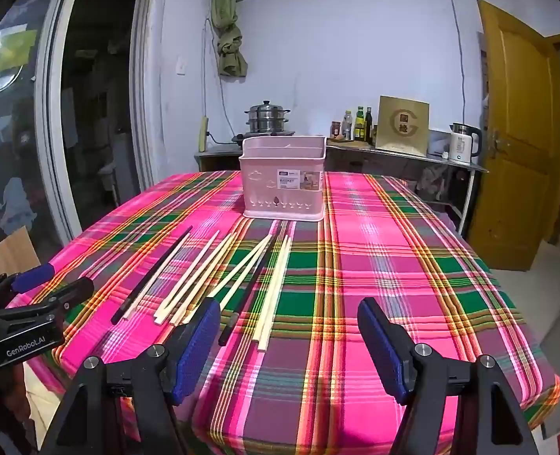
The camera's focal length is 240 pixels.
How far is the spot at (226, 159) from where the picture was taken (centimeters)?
About 159.7 centimeters

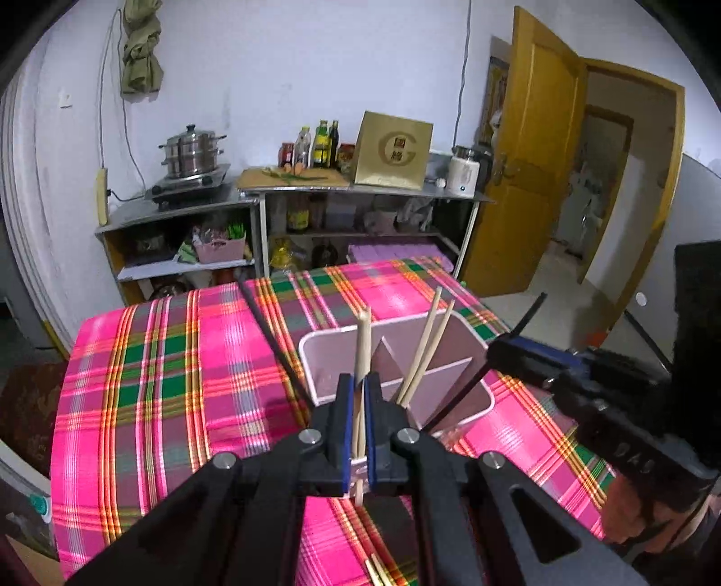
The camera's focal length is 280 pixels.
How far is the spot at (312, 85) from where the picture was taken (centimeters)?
About 103.4 centimeters

